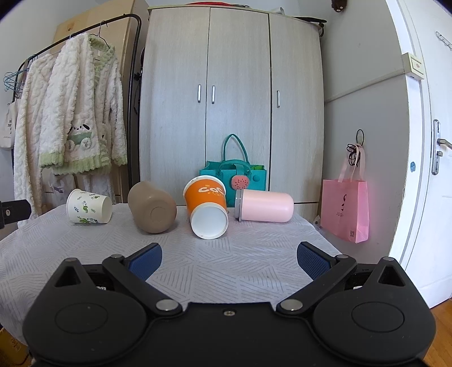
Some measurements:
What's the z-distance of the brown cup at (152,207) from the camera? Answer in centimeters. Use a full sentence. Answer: From the lens, the brown cup at (152,207) is about 31.7 cm away.
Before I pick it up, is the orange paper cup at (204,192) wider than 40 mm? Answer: Yep.
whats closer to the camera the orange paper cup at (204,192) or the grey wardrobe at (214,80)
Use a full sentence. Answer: Out of the orange paper cup at (204,192) and the grey wardrobe at (214,80), closest to the camera is the orange paper cup.
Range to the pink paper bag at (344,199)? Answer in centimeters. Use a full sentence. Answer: The pink paper bag at (344,199) sits 85.9 cm from the camera.
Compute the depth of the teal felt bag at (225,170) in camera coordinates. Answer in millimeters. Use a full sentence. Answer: The range from the camera to the teal felt bag at (225,170) is 905 mm.
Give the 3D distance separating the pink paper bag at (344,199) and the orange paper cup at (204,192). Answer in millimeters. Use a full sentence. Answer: Measured in 3D, the distance from the pink paper bag at (344,199) to the orange paper cup at (204,192) is 760 mm.
